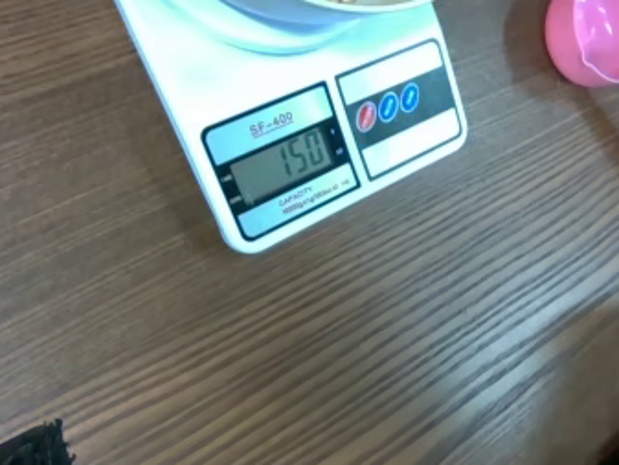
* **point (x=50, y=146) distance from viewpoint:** 259 mm
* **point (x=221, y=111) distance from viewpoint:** 264 mm
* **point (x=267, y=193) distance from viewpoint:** 279 mm
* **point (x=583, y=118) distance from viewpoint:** 389 mm
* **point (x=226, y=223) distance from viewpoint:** 271 mm
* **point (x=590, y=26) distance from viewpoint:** 380 mm
